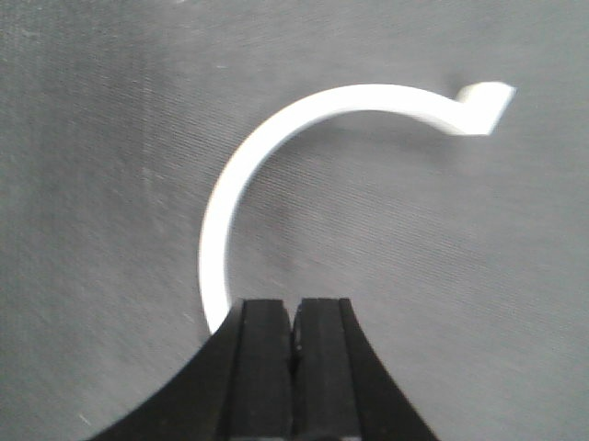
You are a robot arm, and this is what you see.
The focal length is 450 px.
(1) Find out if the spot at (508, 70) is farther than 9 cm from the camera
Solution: Yep
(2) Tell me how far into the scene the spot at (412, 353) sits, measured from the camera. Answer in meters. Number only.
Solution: 0.22
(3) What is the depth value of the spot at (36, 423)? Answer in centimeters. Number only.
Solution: 20
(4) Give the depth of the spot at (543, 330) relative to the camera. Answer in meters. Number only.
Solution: 0.22
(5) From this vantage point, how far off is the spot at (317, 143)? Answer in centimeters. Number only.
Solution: 21
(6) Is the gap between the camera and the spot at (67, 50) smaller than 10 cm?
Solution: Nope
